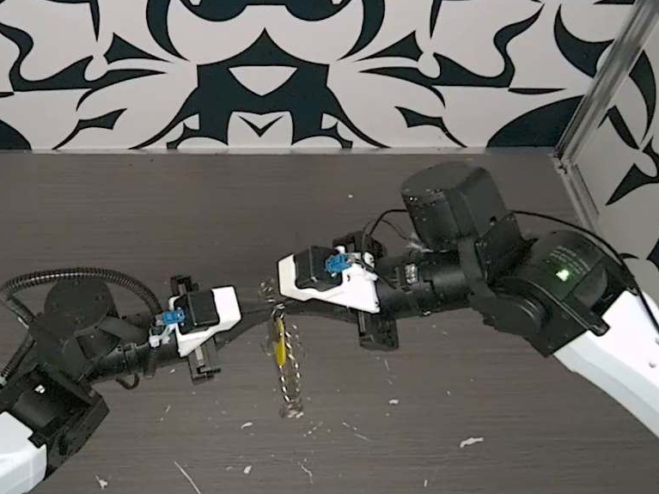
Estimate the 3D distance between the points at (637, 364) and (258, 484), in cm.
54.7
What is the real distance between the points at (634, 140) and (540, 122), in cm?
17.2
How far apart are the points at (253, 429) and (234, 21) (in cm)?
63.5
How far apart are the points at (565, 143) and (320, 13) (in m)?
0.56
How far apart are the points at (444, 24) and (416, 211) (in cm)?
66.8
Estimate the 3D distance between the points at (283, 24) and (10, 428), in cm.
76.8
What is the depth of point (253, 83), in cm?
115.6
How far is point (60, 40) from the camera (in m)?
1.09
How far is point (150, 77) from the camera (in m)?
1.14
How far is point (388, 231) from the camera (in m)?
0.57
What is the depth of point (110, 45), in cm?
109.6
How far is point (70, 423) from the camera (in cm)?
56.1
